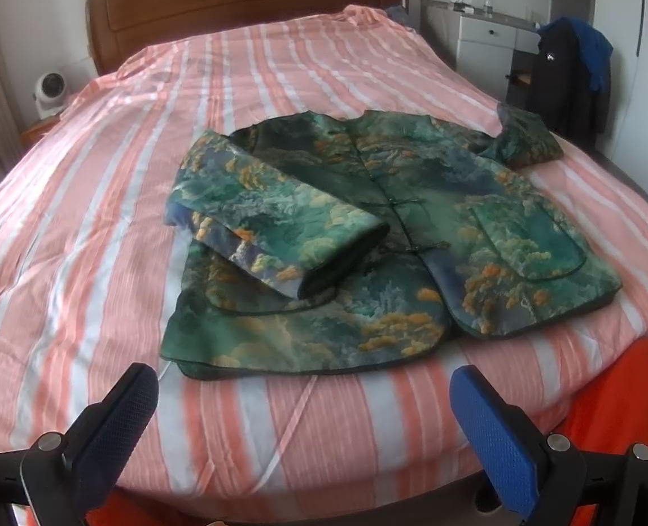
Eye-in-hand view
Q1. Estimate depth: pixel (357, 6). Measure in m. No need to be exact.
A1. 1.57 m

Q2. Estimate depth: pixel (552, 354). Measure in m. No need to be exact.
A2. 0.33 m

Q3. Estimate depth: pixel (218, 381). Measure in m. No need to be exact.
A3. 0.32 m

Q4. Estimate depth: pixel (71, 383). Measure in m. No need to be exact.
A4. 0.30 m

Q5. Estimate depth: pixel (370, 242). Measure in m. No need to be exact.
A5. 0.40 m

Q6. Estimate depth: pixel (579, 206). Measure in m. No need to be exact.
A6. 0.54 m

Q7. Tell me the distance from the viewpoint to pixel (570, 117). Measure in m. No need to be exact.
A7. 1.53 m

